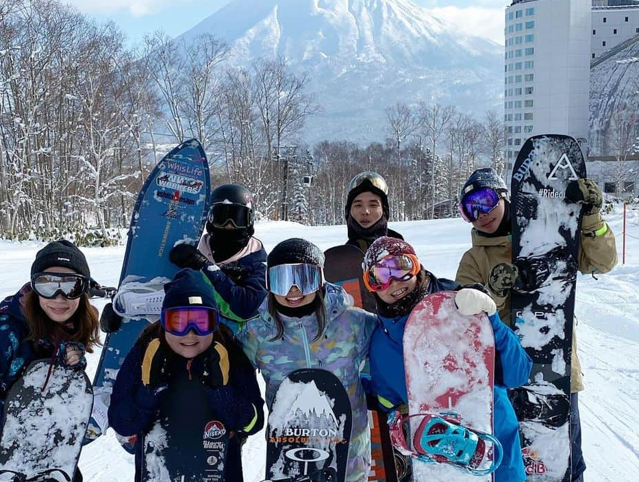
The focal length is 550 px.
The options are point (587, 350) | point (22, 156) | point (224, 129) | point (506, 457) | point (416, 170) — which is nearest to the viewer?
point (506, 457)

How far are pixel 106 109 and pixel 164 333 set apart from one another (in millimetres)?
21411

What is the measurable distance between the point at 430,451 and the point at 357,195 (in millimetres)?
1386

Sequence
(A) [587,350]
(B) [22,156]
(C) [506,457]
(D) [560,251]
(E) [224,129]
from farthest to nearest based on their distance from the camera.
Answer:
(E) [224,129], (B) [22,156], (A) [587,350], (D) [560,251], (C) [506,457]

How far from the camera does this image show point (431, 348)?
6.82 ft

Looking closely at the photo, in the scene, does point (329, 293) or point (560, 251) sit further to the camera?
point (560, 251)

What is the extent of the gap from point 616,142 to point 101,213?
4529 centimetres

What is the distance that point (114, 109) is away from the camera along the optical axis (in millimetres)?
21373

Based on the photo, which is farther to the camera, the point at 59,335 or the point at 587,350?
the point at 587,350

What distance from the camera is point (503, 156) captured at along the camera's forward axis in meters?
59.6

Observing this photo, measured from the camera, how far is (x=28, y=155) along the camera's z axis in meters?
19.2

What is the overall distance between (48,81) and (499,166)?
39433mm

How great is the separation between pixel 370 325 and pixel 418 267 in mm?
339

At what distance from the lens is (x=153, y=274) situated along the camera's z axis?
3269 mm

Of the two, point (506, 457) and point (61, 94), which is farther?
point (61, 94)

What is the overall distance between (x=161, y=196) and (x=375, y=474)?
2.11 meters

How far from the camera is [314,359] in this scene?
2227 mm

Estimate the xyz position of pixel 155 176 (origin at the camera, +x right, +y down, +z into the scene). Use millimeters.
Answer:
(-1065, -422, 3545)

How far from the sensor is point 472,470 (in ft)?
6.31

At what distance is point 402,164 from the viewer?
51382 mm

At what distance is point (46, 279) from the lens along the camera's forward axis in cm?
220

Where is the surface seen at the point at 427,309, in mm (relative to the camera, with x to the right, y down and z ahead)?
(414, 260, 2098)

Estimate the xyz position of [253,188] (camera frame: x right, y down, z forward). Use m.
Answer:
(-3.52, -2.78, 28.92)
